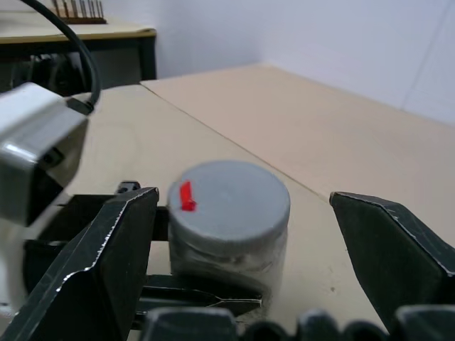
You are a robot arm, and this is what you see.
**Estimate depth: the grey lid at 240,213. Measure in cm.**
The grey lid at 240,213 sits about 11.4 centimetres away.

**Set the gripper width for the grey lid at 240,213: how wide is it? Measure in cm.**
About 5.0 centimetres, judging by the image.

